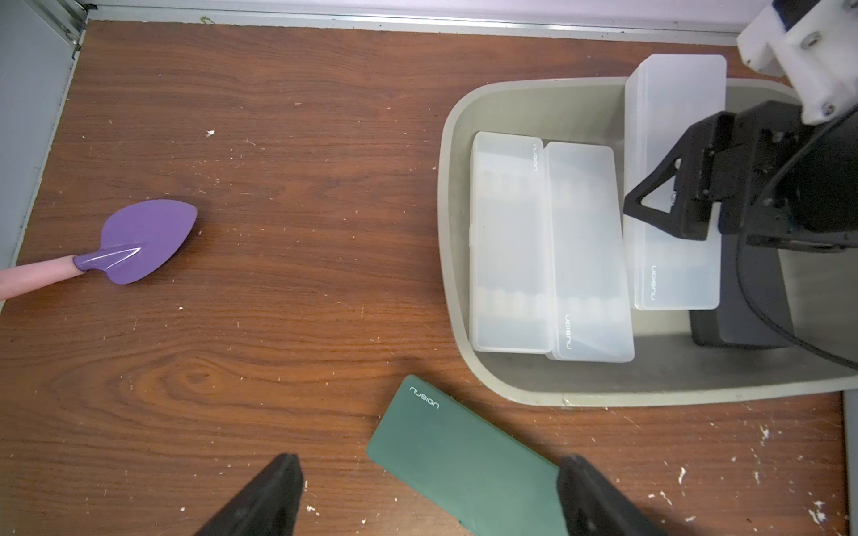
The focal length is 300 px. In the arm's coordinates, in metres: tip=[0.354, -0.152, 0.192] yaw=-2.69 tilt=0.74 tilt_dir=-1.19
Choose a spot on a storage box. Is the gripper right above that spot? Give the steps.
Storage box: at (448, 232)
Going straight down, the gripper lands at: (416, 404)
Offset right in the image ≈ 0.023 m
Offset up in the image ≈ 0.122 m
Image right, in the arm's axes = (cos(yaw), sin(yaw)) = (cos(-2.69), sin(-2.69)) = (-0.900, -0.436)
Image up, in the arm's axes = (-sin(yaw), cos(yaw)) = (0.436, -0.900)
Move = offset right × image right + offset up × image up = 0.023 × (-0.900, -0.436) + 0.122 × (0.436, -0.900) = (0.032, -0.120) m
Target = tip + move = (0.354, -0.152) + (0.032, -0.120) = (0.386, -0.272) m
Length of the move = √(0.032² + (-0.120)²) = 0.124 m
Lined up (within 0.02 m)? 0.124 ≥ 0.02, so no
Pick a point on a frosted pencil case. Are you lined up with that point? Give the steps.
Frosted pencil case: at (673, 116)
Going straight down, the gripper lands at: (416, 404)
Offset right in the image ≈ 0.209 m
Offset up in the image ≈ 0.215 m
Image right, in the arm's axes = (cos(yaw), sin(yaw)) = (cos(-2.69), sin(-2.69)) = (-0.900, -0.436)
Image up, in the arm's axes = (-sin(yaw), cos(yaw)) = (0.436, -0.900)
Move = offset right × image right + offset up × image up = 0.209 × (-0.900, -0.436) + 0.215 × (0.436, -0.900) = (-0.094, -0.285) m
Target = tip + move = (0.354, -0.152) + (-0.094, -0.285) = (0.260, -0.437) m
Length of the move = √((-0.094)² + (-0.285)²) = 0.300 m
Lined up (within 0.02 m)? 0.300 ≥ 0.02, so no
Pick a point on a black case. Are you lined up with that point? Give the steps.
Black case: at (739, 305)
Going straight down, the gripper lands at: (416, 404)
Offset right in the image ≈ 0.286 m
Offset up in the image ≈ 0.078 m
Image right, in the arm's axes = (cos(yaw), sin(yaw)) = (cos(-2.69), sin(-2.69)) = (-0.900, -0.436)
Image up, in the arm's axes = (-sin(yaw), cos(yaw)) = (0.436, -0.900)
Move = offset right × image right + offset up × image up = 0.286 × (-0.900, -0.436) + 0.078 × (0.436, -0.900) = (-0.223, -0.195) m
Target = tip + move = (0.354, -0.152) + (-0.223, -0.195) = (0.131, -0.347) m
Length of the move = √((-0.223)² + (-0.195)²) = 0.296 m
Lined up (within 0.02 m)? 0.296 ≥ 0.02, so no
